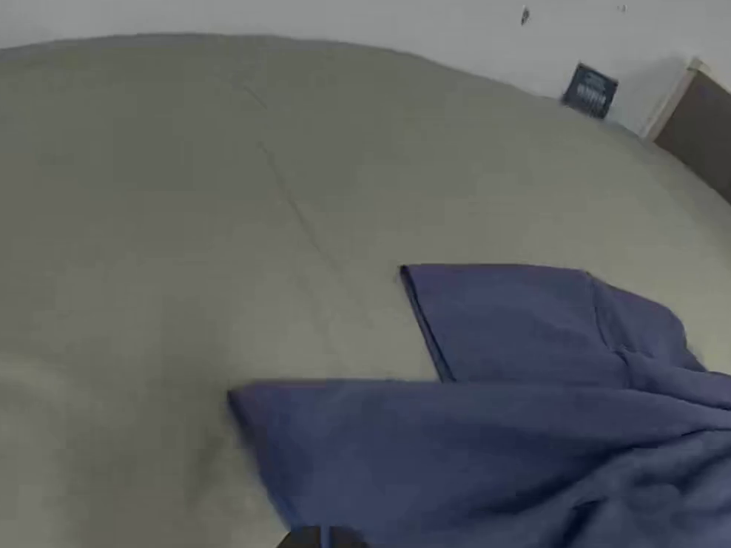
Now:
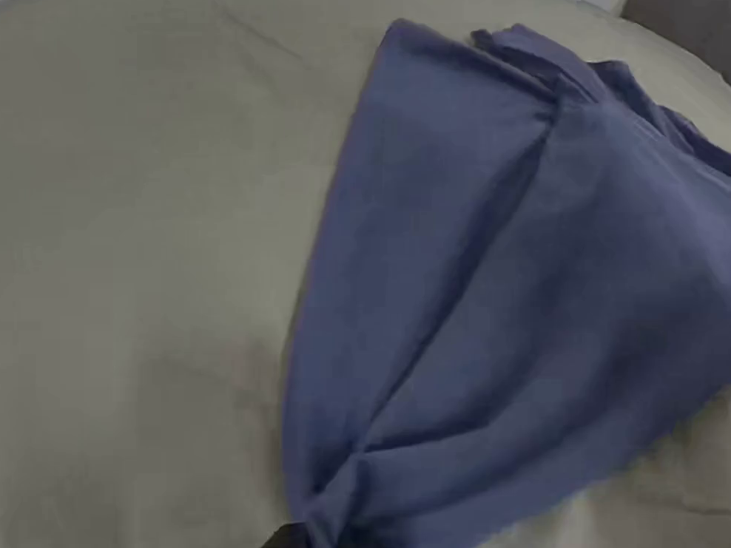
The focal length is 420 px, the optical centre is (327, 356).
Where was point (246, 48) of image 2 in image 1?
[299, 274]
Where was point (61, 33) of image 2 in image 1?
[99, 162]
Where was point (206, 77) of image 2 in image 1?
[256, 328]
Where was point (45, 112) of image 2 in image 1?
[85, 334]
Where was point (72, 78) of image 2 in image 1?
[113, 275]
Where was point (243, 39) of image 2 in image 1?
[295, 253]
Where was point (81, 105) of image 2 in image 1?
[125, 339]
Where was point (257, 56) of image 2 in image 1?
[309, 295]
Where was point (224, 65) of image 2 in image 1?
[276, 308]
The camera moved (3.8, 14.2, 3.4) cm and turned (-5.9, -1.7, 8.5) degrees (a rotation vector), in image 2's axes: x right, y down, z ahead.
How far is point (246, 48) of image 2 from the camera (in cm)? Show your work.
Match in image 1: (299, 274)
Lens distortion: too large to triangulate
Estimated depth ≈ 25.2 cm
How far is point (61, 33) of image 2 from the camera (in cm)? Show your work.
Match in image 1: (99, 162)
Lens distortion: too large to triangulate
Estimated depth ≈ 28.1 cm
